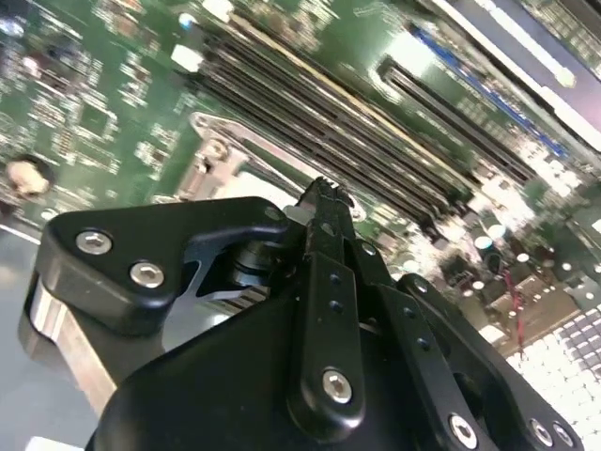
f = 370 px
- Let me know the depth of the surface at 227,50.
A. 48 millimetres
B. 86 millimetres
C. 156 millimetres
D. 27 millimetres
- C.
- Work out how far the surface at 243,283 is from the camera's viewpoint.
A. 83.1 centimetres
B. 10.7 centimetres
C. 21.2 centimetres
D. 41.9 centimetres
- B.
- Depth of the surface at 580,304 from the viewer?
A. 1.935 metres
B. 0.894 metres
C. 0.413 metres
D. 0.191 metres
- D.
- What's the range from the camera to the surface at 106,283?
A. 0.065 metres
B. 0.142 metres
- A.
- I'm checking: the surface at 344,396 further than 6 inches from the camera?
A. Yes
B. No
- B.
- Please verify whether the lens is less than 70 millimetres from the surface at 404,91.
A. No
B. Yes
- A.
